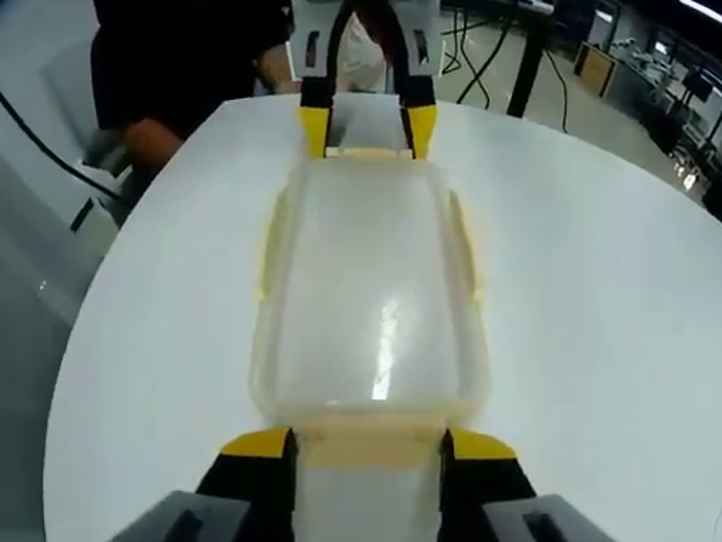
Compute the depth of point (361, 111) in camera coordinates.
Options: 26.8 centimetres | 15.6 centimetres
26.8 centimetres
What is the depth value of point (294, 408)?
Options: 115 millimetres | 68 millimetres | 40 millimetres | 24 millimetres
115 millimetres
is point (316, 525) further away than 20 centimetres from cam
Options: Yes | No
No
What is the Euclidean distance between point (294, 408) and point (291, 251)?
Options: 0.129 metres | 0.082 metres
0.082 metres
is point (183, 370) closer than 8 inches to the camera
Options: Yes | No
Yes
